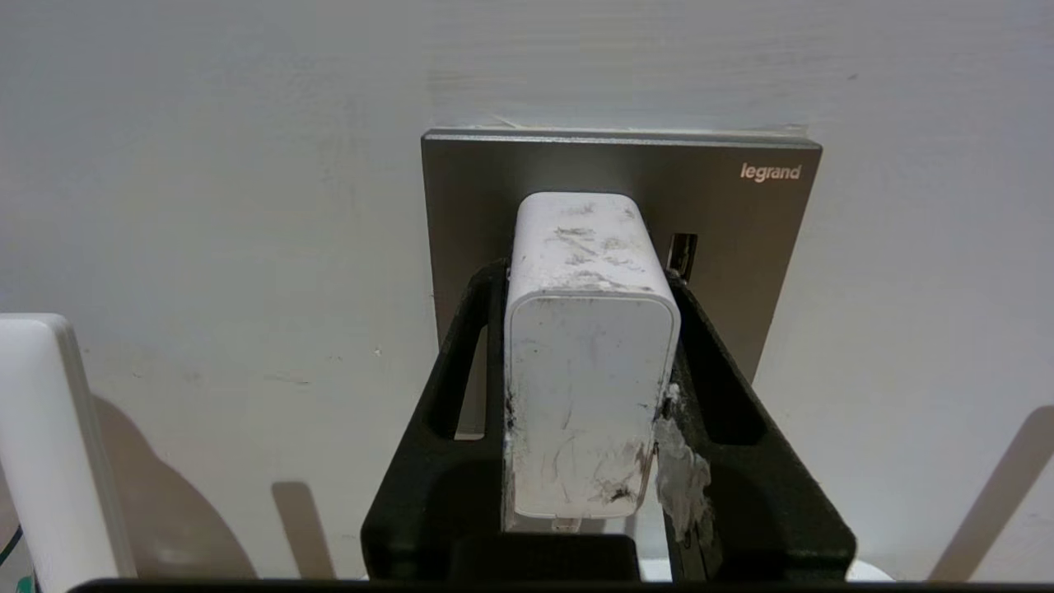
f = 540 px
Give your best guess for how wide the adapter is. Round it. 0.03 m.
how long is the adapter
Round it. 0.07 m.
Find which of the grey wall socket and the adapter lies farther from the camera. The grey wall socket.
